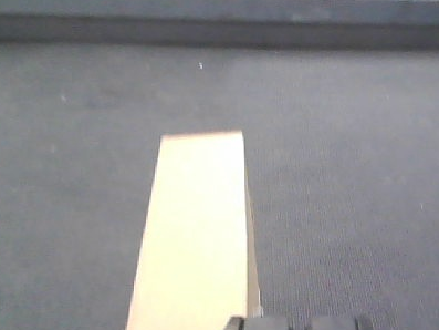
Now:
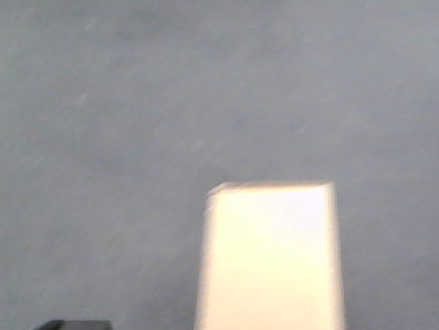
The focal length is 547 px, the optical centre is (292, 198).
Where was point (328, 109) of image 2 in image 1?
[257, 149]
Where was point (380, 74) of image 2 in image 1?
[299, 127]
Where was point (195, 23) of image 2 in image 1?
[150, 97]
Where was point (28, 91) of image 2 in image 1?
[7, 144]
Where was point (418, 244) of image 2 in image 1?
[327, 235]
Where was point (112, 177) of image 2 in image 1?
[76, 200]
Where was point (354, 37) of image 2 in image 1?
[279, 103]
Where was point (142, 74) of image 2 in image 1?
[104, 131]
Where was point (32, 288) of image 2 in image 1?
[4, 277]
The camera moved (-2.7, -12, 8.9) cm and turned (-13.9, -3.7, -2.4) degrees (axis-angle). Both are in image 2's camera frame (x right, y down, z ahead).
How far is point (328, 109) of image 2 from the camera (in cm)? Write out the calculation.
In image 1: (257, 149)
Lens distortion: small
With the camera's turn undone = (257, 149) rotated by (13.9, 3.7, 2.4) degrees = (297, 9)
Disparity in y = 9 − 109 = -100 px
Pixels from centre = 9 − 198 = -189 px
Depth = (focal length × move down − pixels from centre × move ahead) ÷ disparity = (547 × (-12) − (-189) × 8.9) ÷ (-100) = (-6564 − (-1682.1)) ÷ (-100) = -4881.9 ÷ (-100) = 48.8 cm
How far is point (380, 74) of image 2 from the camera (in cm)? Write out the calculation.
In image 1: (299, 127)
Lens distortion: small
With the camera's turn undone = (299, 127) rotated by (13.9, 3.7, 2.4) degrees = (342, -15)
Disparity in y = -15 − 74 = -89 px
Pixels from centre = -15 − 198 = -213 px
Depth = (focal length × move down − pixels from centre × move ahead) ÷ disparity = (547 × (-12) − (-213) × 8.9) ÷ (-89) = (-6564 − (-1895.7)) ÷ (-89) = -4668.3 ÷ (-89) = 52.5 cm
